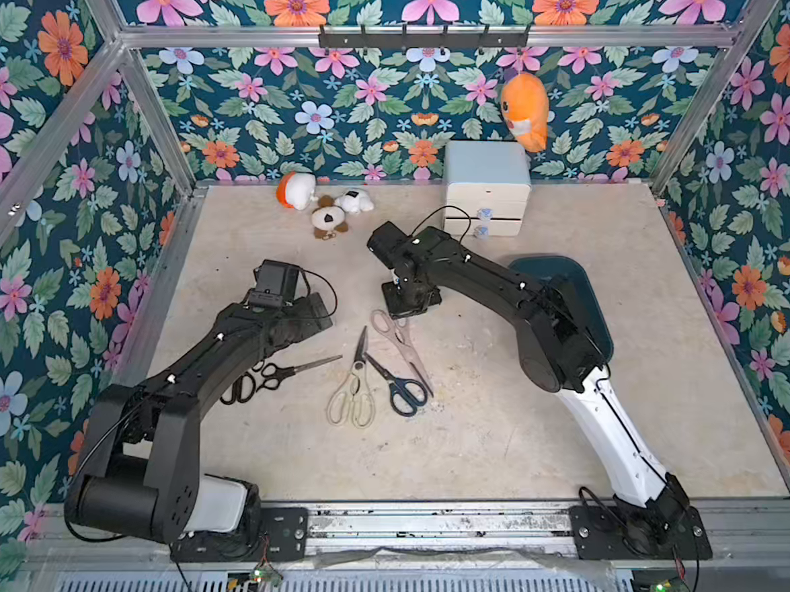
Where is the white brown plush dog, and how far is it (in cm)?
(328, 218), 111.3 cm
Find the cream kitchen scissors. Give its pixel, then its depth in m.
(354, 403), 0.878 m
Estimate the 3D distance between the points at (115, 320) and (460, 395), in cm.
69.8
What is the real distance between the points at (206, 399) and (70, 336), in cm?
50.7
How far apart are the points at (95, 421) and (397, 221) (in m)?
0.78
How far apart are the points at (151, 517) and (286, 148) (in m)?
0.88
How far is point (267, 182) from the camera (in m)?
1.26
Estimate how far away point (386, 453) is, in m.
0.83
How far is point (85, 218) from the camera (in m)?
0.89
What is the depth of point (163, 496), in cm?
42.4
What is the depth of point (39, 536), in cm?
76.4
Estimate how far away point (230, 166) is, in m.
1.23
